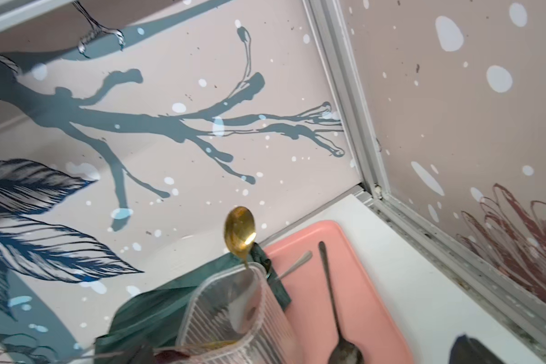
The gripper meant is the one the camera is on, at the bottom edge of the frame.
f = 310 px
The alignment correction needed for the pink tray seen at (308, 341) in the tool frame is 0.3 cm right and 22.1 cm down.
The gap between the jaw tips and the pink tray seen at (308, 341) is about 28.0 cm.
